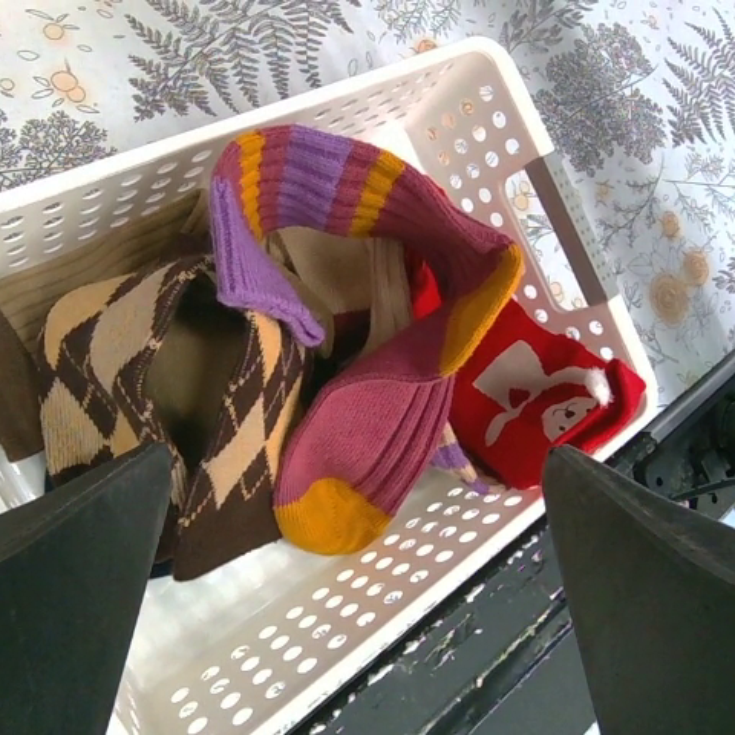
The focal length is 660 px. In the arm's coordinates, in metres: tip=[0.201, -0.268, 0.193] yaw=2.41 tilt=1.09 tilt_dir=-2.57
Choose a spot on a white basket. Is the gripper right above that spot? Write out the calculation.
White basket: pixel (258, 634)
Where the gripper would land: (228, 464)
Gap right in the picture ≈ 0.031 m
Gap up in the picture ≈ -0.076 m
Picture right, in the arm's axes = (cos(yaw), sin(yaw)) = (cos(2.41), sin(2.41)) = (-0.744, 0.668)
Picture up, in the arm's axes = (-sin(yaw), cos(yaw)) = (-0.668, -0.744)
Move = gap right × picture right + gap up × picture up = 0.031 × (-0.744, 0.668) + (-0.076) × (-0.668, -0.744) = (0.028, 0.077) m
Target = tip + move = (0.201, -0.268) + (0.028, 0.077) = (0.229, -0.191) m
Distance to move = √(0.028² + 0.077²) = 0.082 m
Lined up (within 0.02 m)? 0.082 ≥ 0.02, so no
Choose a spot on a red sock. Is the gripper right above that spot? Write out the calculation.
Red sock: pixel (547, 397)
Where the gripper would land: (228, 464)
Gap right in the picture ≈ 0.167 m
Gap up in the picture ≈ 0.036 m
Picture right, in the arm's axes = (cos(yaw), sin(yaw)) = (cos(2.41), sin(2.41)) = (-0.744, 0.668)
Picture up, in the arm's axes = (-sin(yaw), cos(yaw)) = (-0.668, -0.744)
Move = gap right × picture right + gap up × picture up = 0.167 × (-0.744, 0.668) + 0.036 × (-0.668, -0.744) = (-0.148, 0.085) m
Target = tip + move = (0.201, -0.268) + (-0.148, 0.085) = (0.053, -0.183) m
Distance to move = √((-0.148)² + 0.085²) = 0.171 m
Lined up (within 0.02 m)? 0.171 ≥ 0.02, so no
